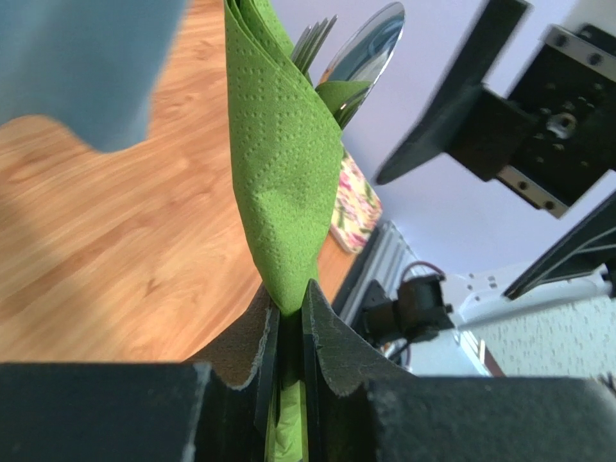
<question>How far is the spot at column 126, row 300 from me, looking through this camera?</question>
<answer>Roughly 15.6 in from the viewpoint.</answer>
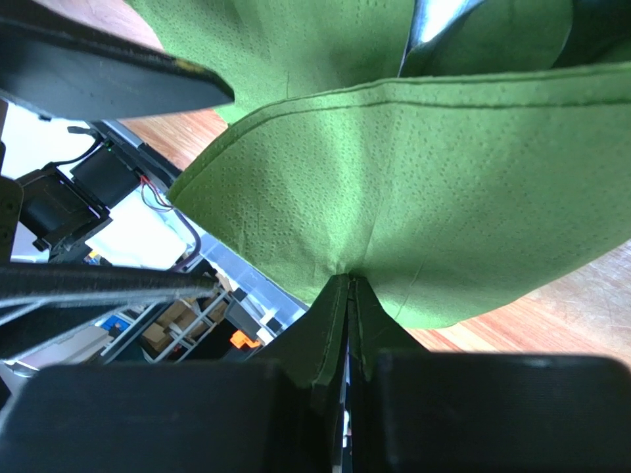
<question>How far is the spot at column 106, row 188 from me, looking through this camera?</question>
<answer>Roughly 20.7 in from the viewpoint.</answer>
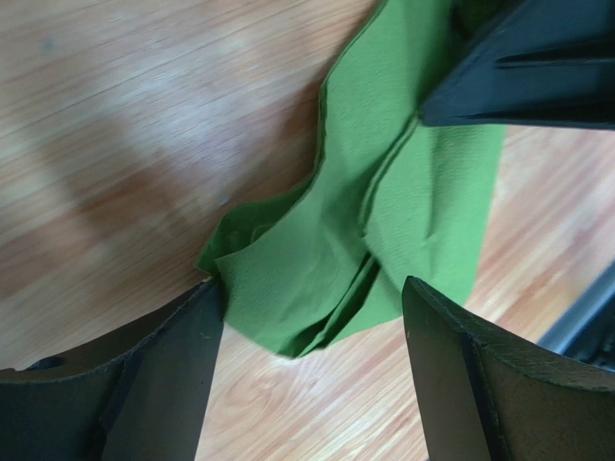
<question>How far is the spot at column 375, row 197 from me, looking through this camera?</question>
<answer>Roughly 6.7 in from the viewpoint.</answer>
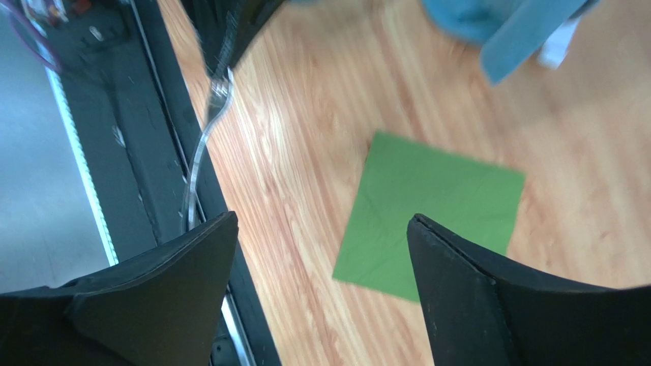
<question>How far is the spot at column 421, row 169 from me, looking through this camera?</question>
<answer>Roughly 16.5 in from the viewpoint.</answer>
